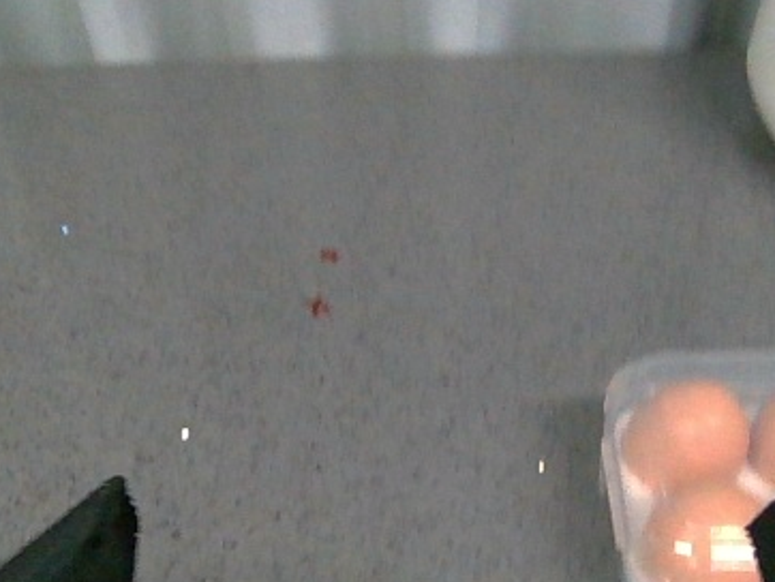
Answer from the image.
Could you tell me the width of the egg located at (684, 437)? (in centimetres) Return JSON. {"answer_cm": 4}
i need the depth for the egg located at (684, 437)
(in centimetres) Return JSON. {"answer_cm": 29}
